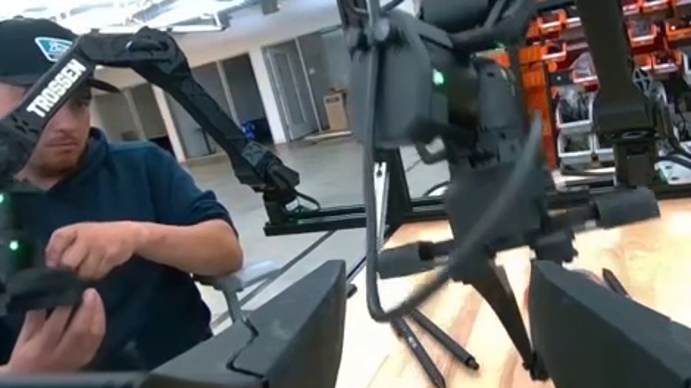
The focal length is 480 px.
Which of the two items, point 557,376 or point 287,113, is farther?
point 287,113

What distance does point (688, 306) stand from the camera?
0.37m

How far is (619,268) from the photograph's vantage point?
461mm

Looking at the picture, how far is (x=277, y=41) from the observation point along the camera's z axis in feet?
15.95

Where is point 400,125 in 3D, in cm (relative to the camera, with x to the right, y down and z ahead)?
(3.1, -3.7, 25.5)

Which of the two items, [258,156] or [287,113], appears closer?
[258,156]

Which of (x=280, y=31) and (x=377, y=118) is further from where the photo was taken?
(x=280, y=31)

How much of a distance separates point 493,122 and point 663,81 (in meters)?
2.05

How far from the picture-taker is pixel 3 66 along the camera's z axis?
62.3 centimetres

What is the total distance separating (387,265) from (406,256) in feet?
0.05

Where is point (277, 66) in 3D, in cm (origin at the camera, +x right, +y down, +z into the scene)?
(-66.8, -127.6, 484.0)

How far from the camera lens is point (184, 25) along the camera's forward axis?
16.105 ft

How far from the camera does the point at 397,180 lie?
756mm

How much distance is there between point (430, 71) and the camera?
254 millimetres

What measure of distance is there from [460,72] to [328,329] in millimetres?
232

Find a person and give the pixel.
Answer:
(66,225)

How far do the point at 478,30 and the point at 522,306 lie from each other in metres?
0.28

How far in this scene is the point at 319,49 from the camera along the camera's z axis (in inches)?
189.41
